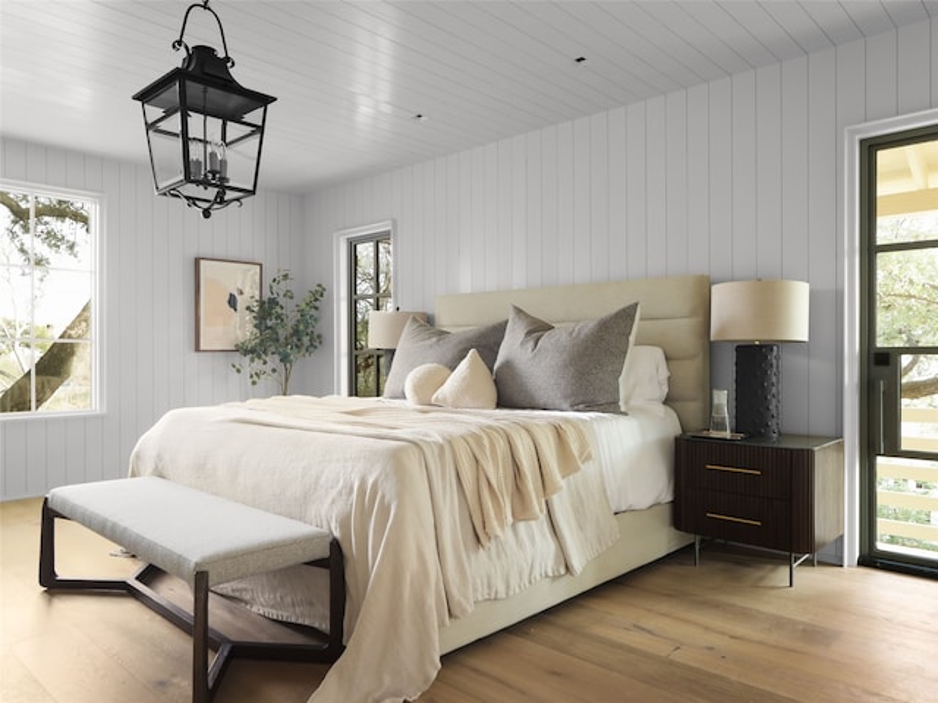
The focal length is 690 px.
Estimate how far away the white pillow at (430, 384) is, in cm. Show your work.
Edges: (438, 364), (412, 403)
Actual span ≈ 25.9 cm
Apparent span = sqrt((438 - 412)^2 + (403 - 364)^2) = 47 px
Distance = focal length * actual span / apparent span = 690 * 25.9 / 47 = 380.2 cm
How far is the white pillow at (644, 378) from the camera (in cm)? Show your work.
Edges: (645, 344), (645, 407)
Actual span ≈ 33.0 cm
Apparent span = 407 - 344 = 63 px
Distance = focal length * actual span / apparent span = 690 * 33.0 / 63 = 361.4 cm
